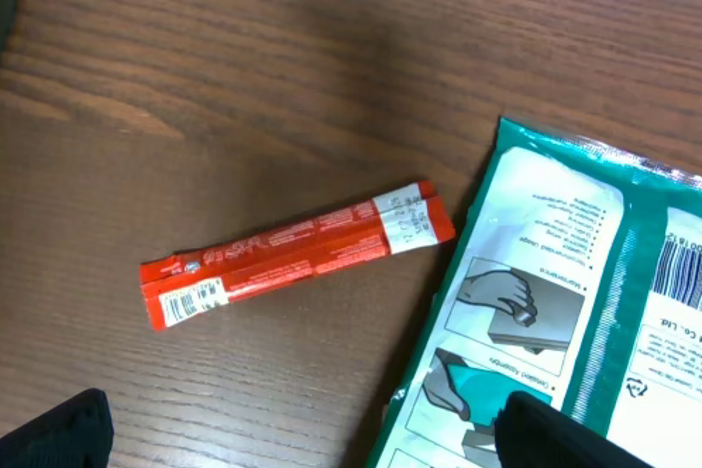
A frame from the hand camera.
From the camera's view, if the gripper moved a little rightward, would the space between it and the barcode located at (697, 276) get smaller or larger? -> Smaller.
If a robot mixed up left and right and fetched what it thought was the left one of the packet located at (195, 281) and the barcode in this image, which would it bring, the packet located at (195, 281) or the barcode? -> The barcode.
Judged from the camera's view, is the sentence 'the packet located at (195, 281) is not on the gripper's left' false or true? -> False.
